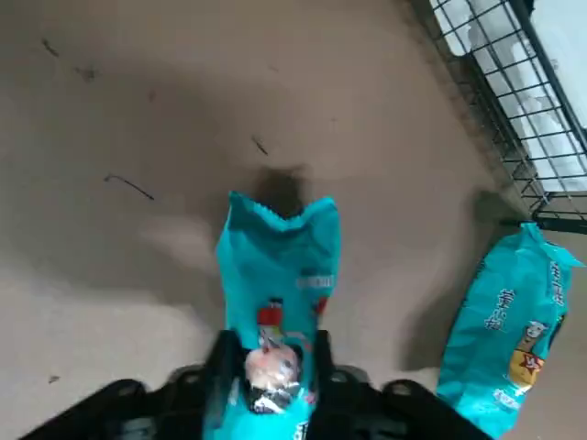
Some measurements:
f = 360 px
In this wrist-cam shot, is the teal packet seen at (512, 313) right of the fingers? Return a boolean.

True

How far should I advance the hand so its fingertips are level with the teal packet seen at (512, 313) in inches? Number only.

1.5

